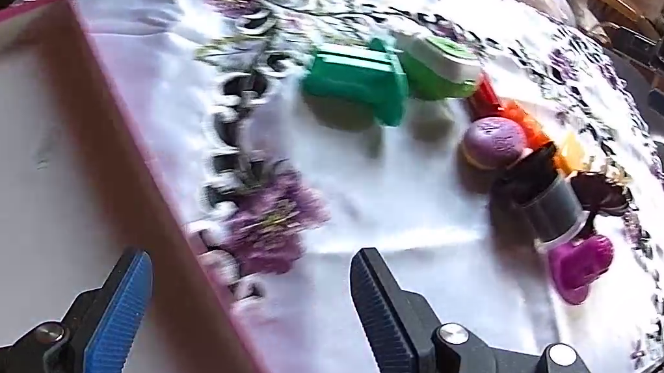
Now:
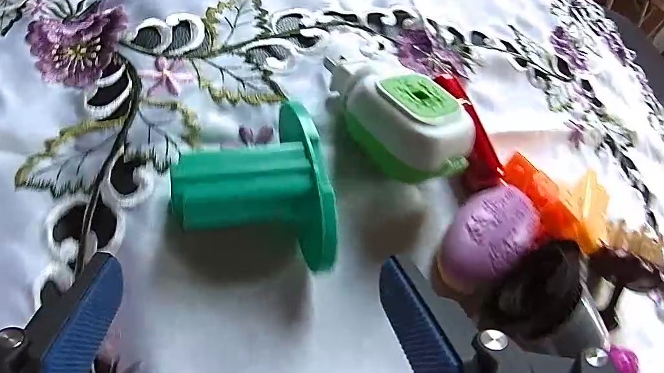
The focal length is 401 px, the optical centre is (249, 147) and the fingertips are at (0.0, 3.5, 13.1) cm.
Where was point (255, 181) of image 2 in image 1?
[360, 62]
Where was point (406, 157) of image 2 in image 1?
[442, 73]
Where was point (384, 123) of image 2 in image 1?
[429, 55]
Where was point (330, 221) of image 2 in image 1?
[401, 93]
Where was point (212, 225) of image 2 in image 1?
[330, 90]
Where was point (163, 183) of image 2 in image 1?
[299, 69]
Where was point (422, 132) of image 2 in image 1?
[451, 59]
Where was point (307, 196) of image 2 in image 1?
[388, 77]
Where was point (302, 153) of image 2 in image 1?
[385, 56]
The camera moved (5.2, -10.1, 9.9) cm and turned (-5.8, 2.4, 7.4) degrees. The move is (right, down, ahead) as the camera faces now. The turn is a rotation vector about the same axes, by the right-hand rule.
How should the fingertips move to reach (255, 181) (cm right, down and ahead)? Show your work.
In image 1: (360, 62)
Lens distortion: small
With the camera's turn undone = (360, 62) rotated by (5.8, -2.4, -7.4) degrees = (330, 7)
Shift in y = 7 − 181 = -174 px
Pixels from centre = 7 − 147 = -140 px
Depth = (focal length × move down − pixels from centre × move ahead) / shift = (401 × (-10.1) − (-140) × 9.9) / (-174) = (-4050.1 − (-1386)) / (-174) = -2664.1 / (-174) = 15.3 cm
Right of the camera = (x − centre x) × depth / focal length = (255 − 249) × 15.3 / 401 = 0.2 cm
Down from the camera = (y − centre y) × depth / focal length = (181 − 147) × 15.3 / 401 = 1.3 cm
From the fingertips = (right, down, depth) − fingertips = (0.2, 1.3, 15.3) − (0.0, 3.5, 13.1) = (0.2, -2.2, 2.2) cm
Between the fingers? no
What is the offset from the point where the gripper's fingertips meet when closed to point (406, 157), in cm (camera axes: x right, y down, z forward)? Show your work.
In image 1: (442, 73)
Lens distortion: too large to triangulate
Estimated depth ≈ 16.3 cm
Right of the camera ≈ 6.7 cm
Down from the camera ≈ 0.4 cm
From the fingertips = (right, down, depth) − fingertips = (6.7, 0.4, 16.3) − (0.0, 3.5, 13.1) = (6.7, -3.1, 3.2) cm
Between the fingers? no
